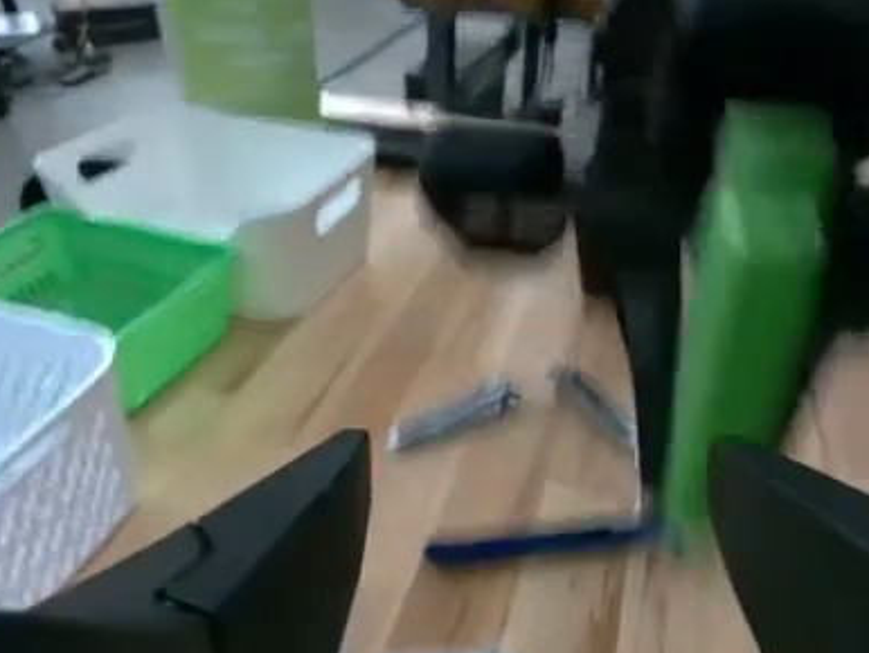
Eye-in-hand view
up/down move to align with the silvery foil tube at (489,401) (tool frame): down 106 mm
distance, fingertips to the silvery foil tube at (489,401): 287 mm
